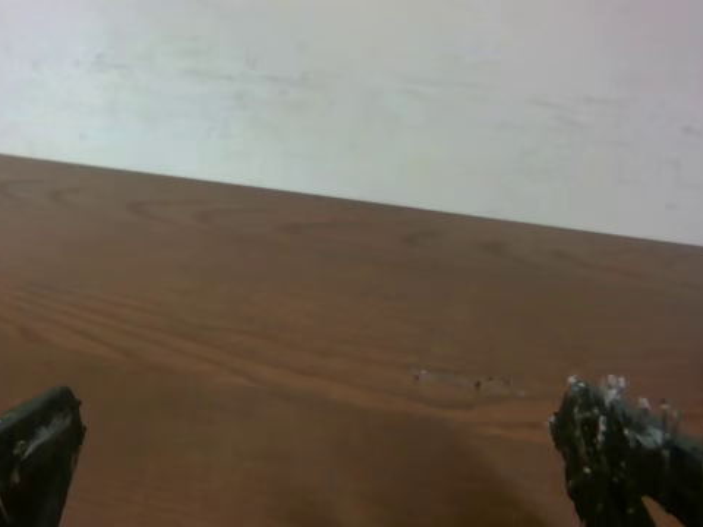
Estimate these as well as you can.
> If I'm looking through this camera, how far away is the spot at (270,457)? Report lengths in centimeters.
Around 28.3 cm.
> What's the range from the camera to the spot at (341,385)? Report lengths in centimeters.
Around 33.8 cm.
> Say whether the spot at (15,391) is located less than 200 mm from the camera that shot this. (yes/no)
No.
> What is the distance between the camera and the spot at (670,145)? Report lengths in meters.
Around 0.545 m.
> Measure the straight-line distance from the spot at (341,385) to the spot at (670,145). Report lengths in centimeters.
Around 46.1 cm.
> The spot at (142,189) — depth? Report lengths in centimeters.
Around 59.6 cm.
